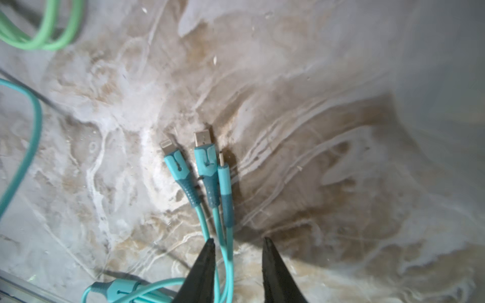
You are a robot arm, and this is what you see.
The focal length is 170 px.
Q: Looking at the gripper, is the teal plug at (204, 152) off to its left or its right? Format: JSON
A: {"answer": "left"}
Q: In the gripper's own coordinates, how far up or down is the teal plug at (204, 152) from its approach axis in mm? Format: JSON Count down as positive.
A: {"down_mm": -49}
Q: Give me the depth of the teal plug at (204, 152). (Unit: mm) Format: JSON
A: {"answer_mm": 85}
